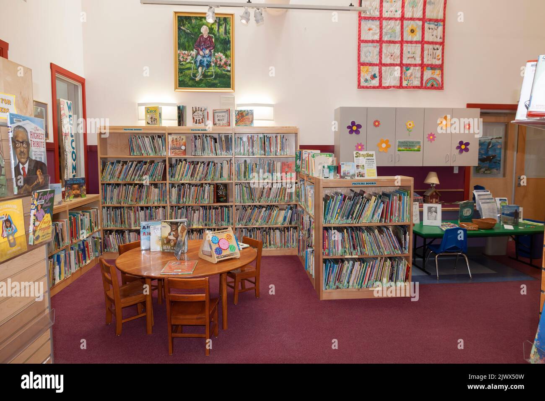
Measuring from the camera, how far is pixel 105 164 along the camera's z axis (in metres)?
5.99

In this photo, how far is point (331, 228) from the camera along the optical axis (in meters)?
4.28

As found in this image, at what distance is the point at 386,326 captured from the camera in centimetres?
366

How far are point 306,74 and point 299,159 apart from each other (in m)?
1.68

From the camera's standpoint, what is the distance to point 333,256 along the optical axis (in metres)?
4.24

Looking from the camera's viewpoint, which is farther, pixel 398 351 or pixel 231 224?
pixel 231 224

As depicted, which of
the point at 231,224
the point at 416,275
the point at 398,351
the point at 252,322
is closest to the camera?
the point at 398,351

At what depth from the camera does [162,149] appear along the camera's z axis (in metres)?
5.97

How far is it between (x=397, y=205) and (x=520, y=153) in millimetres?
4502

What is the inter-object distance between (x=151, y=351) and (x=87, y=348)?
0.59 metres

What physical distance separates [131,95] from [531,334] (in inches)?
254

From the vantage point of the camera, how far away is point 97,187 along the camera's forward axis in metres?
6.32

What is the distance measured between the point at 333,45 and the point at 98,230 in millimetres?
5118

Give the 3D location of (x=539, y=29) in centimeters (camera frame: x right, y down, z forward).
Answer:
(504, -324, 680)

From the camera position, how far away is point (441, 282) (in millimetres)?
4922

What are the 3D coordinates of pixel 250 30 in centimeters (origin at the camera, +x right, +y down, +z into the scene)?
(-39, -296, 628)

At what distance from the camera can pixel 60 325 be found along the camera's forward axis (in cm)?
371

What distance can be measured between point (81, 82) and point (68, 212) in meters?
2.38

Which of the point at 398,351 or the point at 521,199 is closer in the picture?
the point at 398,351

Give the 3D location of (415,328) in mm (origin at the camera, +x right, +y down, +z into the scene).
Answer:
(1433, 1281, 3609)

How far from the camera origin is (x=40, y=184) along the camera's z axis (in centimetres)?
188

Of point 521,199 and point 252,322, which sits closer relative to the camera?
point 252,322

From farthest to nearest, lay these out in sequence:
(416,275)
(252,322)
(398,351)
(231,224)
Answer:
(231,224) > (416,275) > (252,322) > (398,351)
